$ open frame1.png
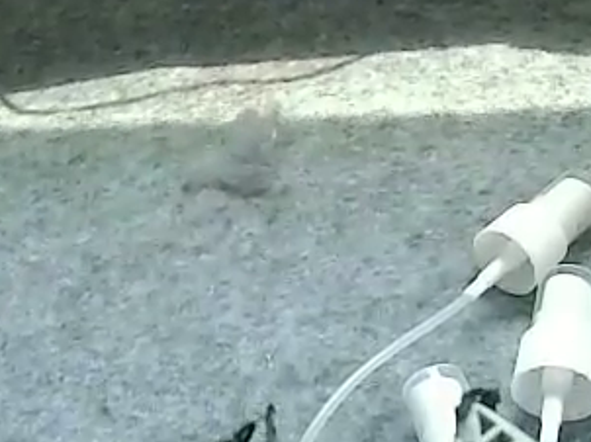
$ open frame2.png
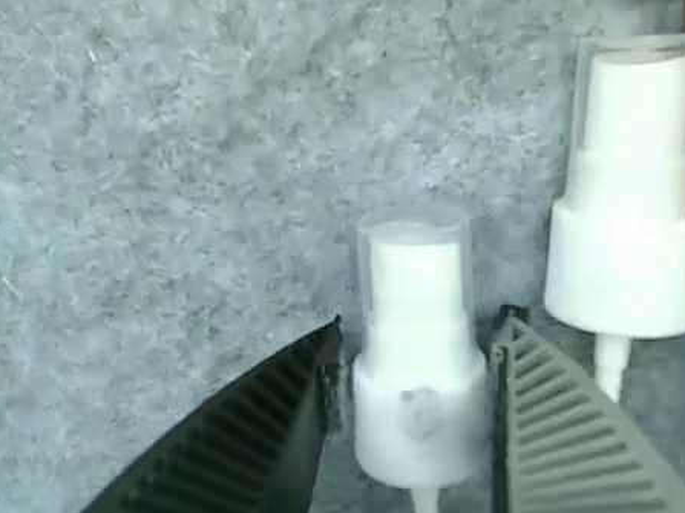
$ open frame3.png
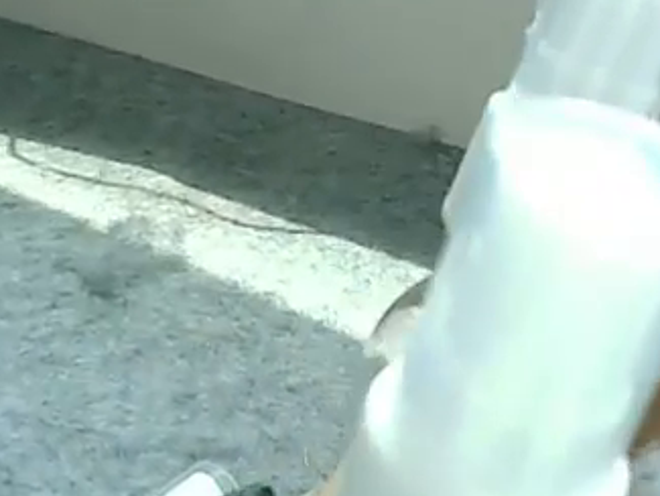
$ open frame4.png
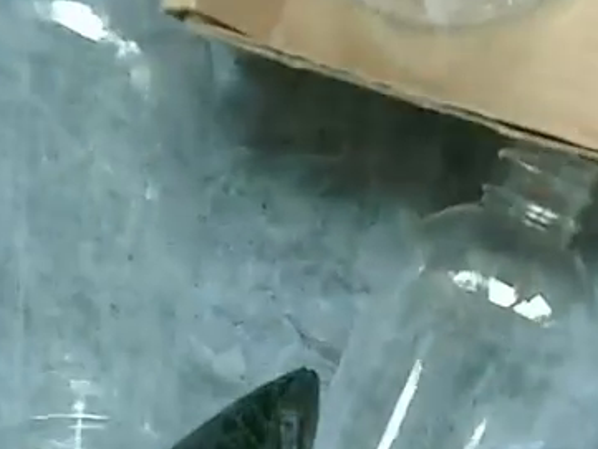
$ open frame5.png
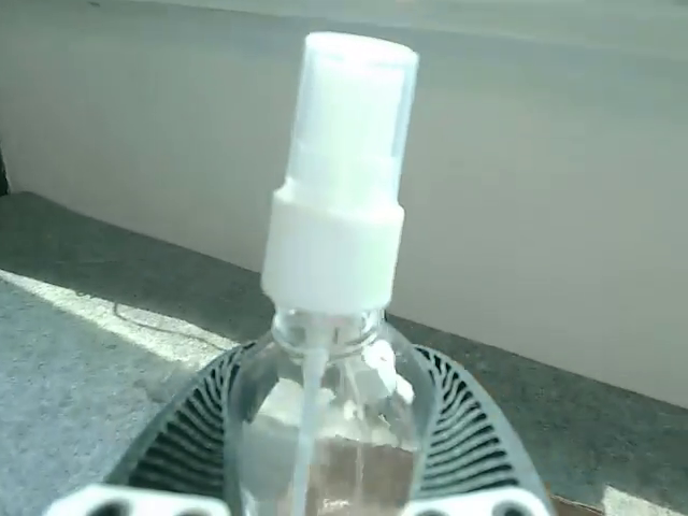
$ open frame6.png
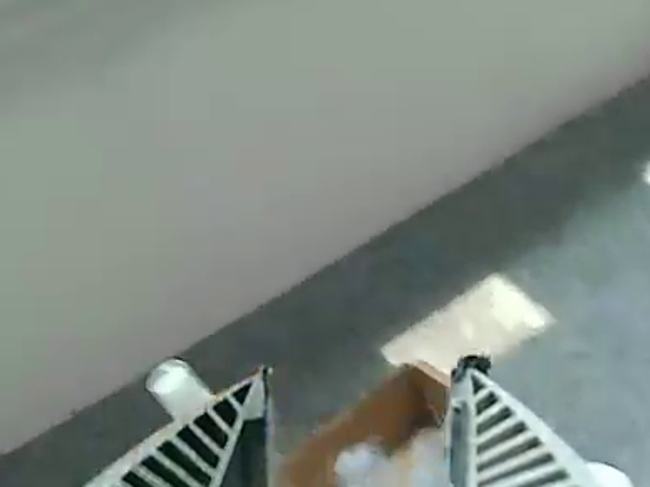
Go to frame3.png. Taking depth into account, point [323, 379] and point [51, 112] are 22.9 centimeters apart.
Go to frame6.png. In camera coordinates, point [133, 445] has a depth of 47.7 centimeters.
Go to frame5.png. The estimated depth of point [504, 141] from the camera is 34.4 centimeters.
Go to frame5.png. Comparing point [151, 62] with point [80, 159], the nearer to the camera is point [151, 62].
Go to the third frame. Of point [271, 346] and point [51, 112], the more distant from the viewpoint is point [51, 112].
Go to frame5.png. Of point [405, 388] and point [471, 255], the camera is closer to point [405, 388].
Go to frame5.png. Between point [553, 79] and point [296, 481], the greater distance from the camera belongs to point [553, 79].
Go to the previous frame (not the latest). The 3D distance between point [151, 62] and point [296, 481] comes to 45.8 centimeters.
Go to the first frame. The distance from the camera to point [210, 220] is 30.8 centimeters.
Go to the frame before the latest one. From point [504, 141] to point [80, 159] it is 46.4 centimeters.
